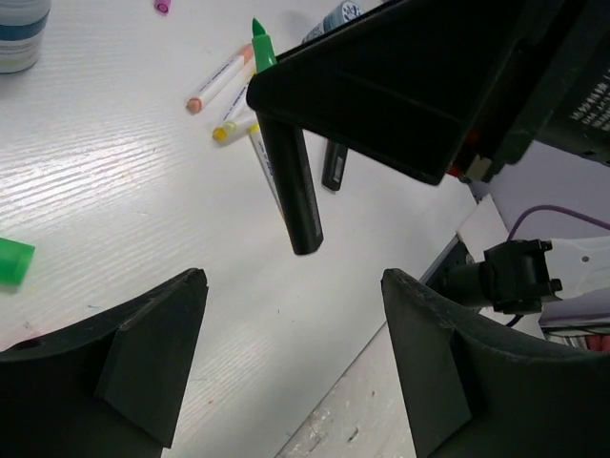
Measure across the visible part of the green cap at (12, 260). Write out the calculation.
Physical span ≈ 2.4 cm
Endpoints: (7, 283), (17, 243)
Span in the image = √((17 - 7)² + (283 - 243)²) = 41 px
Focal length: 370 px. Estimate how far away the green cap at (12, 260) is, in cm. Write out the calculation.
Distance = focal length · physical span / span in the image = 370 · 2.4 / 41 = 21.7 cm
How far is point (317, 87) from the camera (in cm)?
13.9
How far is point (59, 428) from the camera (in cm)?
6.6
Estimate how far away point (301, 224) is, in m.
0.168
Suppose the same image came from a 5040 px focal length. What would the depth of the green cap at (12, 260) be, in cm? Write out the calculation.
Distance = focal length · physical span / span in the image = 5040 · 2.4 / 41 = 295.0 cm
